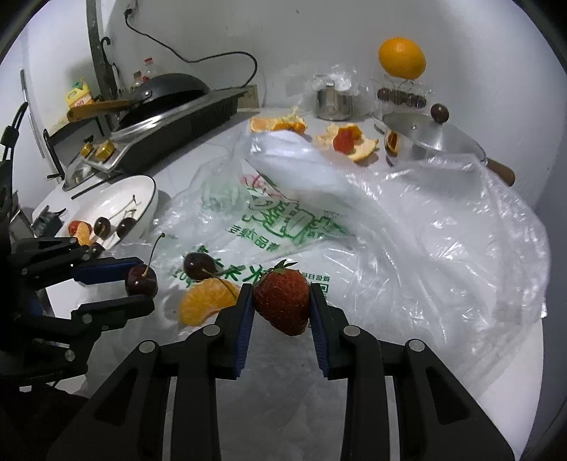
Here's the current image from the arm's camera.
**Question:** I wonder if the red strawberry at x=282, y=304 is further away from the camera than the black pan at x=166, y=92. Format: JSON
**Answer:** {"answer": false}

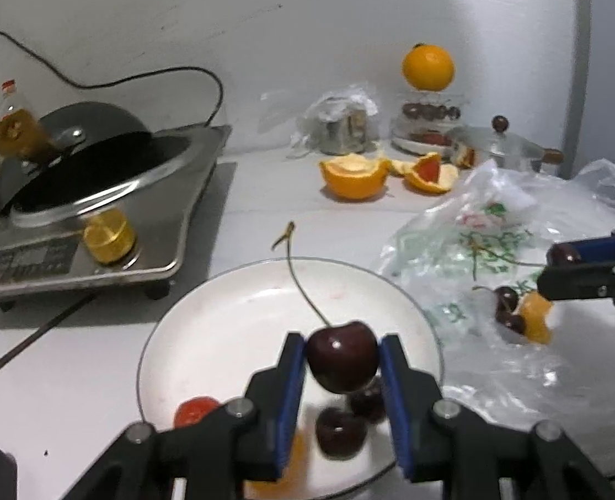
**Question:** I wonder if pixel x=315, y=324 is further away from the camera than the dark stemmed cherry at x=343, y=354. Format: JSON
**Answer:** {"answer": true}

